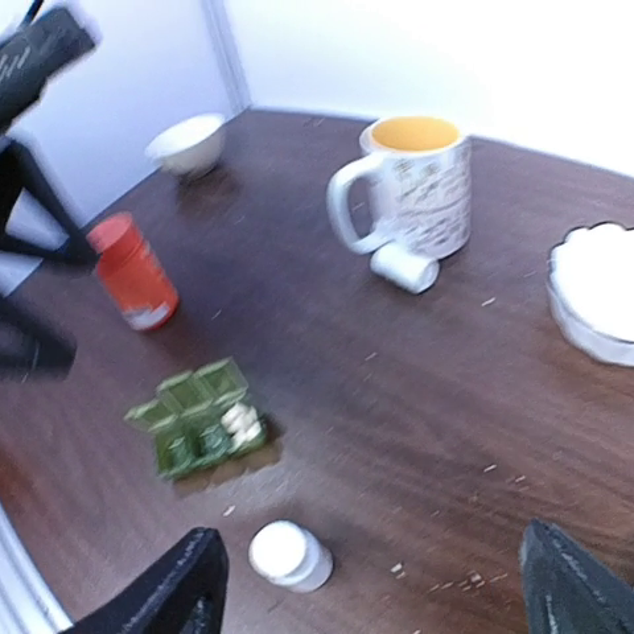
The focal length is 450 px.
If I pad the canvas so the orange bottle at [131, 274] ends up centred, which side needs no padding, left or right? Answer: right
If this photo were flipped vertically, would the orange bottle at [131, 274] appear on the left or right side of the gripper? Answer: left
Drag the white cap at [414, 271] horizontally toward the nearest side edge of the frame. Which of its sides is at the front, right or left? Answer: right
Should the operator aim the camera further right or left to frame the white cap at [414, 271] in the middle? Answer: right
